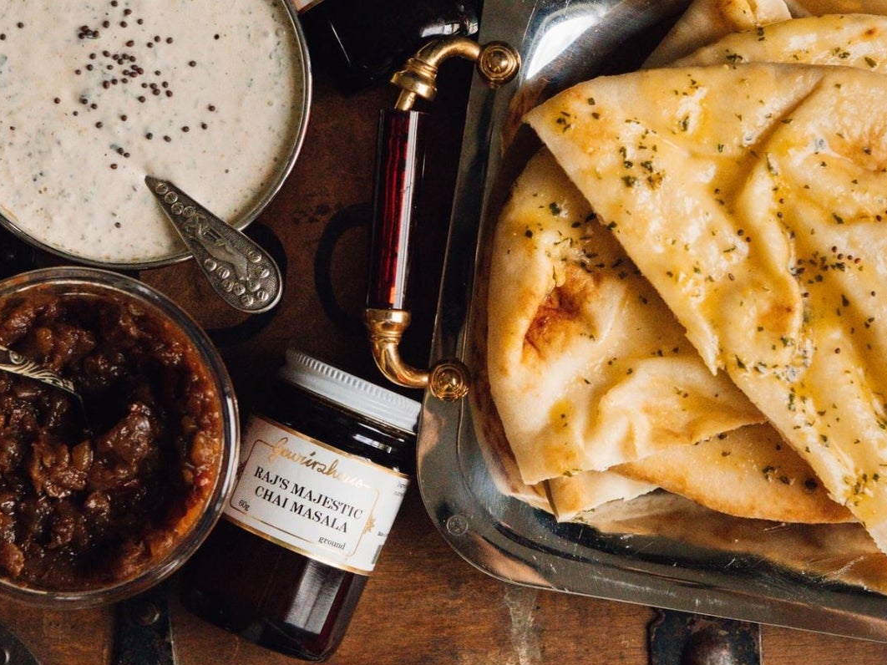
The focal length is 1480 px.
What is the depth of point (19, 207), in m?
0.442
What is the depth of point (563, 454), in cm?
44.3
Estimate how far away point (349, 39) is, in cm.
46.9
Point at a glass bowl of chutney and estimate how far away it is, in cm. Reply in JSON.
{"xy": [64, 451], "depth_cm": 44.5}
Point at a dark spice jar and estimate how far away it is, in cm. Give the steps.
Pixel: (305, 511)
Edge pixels: (251, 642), (358, 378)
Apparent size = sqrt((358 - 251)**2 + (642 - 378)**2) = 285 px
Real size ~ 9.0 cm
Depth = focal length * real size / apparent size = 1480 * 9.0 / 285 = 46.7 cm
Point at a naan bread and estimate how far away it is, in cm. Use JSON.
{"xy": [823, 261], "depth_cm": 44.1}
